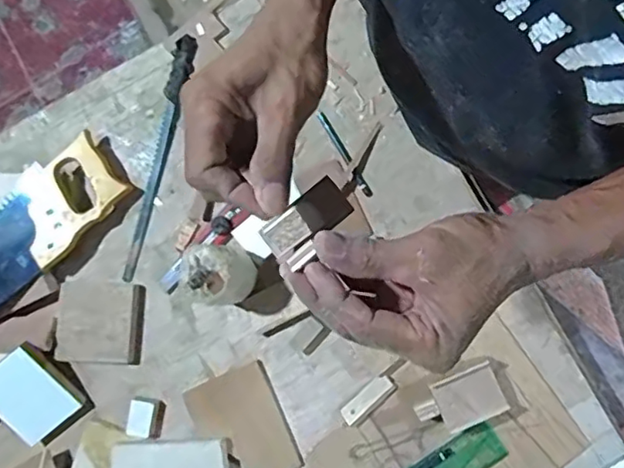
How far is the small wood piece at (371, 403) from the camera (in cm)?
66.9
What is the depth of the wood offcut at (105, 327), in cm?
70.5
